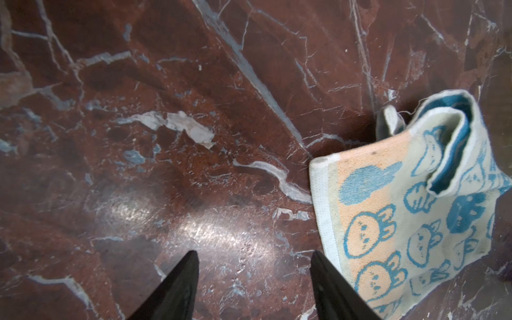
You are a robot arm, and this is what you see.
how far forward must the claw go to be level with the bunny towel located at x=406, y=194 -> 9.1 cm
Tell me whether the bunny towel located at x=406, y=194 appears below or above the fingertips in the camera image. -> above
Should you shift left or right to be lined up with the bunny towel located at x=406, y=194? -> right
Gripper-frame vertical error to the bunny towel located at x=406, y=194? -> 2.8 cm down
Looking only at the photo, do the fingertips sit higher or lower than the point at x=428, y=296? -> higher
